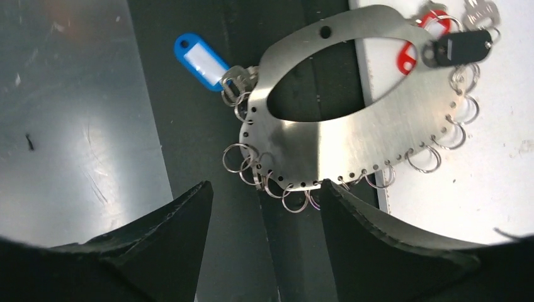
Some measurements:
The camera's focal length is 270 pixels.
Next: overall length of the blue tag at (204, 64).
(1) 430 millimetres
(2) 93 millimetres
(3) 43 millimetres
(4) 200 millimetres
=> 3
Would you mind estimating how wide the blue tag at (204, 64) is?
(1) 22 millimetres
(2) 12 millimetres
(3) 43 millimetres
=> 1
Estimate the real-world distance between the metal plate at (312, 152) and the blue tag at (204, 64).
(1) 51 millimetres
(2) 12 millimetres
(3) 25 millimetres
(4) 103 millimetres
=> 4
